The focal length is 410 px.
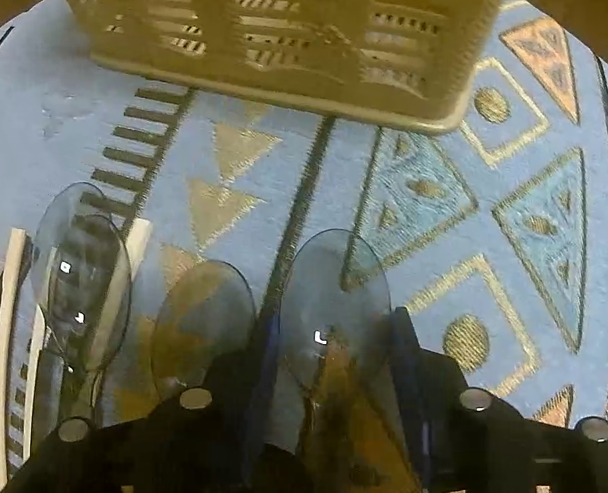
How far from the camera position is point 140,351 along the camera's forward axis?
0.131 meters

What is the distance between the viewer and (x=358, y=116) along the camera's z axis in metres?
0.153

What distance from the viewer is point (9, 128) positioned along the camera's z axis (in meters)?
0.168

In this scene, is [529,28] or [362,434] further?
[529,28]

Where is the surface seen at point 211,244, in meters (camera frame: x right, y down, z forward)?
(-0.033, -0.001, 0.142)

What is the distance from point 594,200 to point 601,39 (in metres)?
0.290

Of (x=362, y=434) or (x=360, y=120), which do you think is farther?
(x=360, y=120)

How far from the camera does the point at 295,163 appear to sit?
0.495ft

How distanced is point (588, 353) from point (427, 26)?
5.01 inches

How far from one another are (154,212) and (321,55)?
8.3 cm

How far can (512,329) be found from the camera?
0.417 ft

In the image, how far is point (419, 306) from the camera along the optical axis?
0.432 feet

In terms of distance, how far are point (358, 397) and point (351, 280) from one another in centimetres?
3.9

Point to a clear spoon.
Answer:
(338, 304)

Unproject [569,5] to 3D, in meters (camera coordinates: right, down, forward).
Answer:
(0.238, -0.217, 0.268)

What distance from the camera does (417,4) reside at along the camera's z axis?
0.330 feet

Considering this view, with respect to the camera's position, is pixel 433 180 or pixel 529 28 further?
pixel 529 28

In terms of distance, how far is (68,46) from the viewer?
184mm
